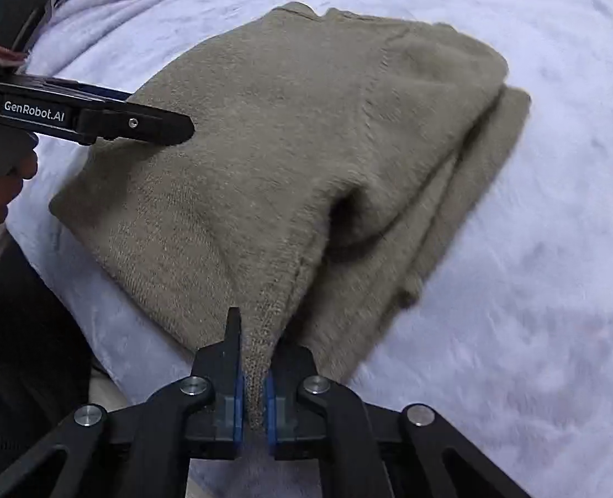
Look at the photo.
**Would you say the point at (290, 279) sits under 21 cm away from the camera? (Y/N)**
Y

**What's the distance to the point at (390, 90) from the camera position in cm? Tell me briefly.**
The point at (390, 90) sits about 13.6 cm away.

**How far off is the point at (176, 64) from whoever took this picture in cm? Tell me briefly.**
Depth: 18.8 cm.

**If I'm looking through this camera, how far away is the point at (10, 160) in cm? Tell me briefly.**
Roughly 13.1 cm from the viewpoint.

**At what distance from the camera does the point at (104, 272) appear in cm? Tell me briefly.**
16.6 cm from the camera.

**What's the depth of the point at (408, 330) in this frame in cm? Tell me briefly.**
About 11.0 cm from the camera.

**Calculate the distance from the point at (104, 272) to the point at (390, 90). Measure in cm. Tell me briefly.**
Around 17.5 cm.

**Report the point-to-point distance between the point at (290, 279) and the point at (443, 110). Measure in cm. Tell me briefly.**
Estimated: 9.1 cm.

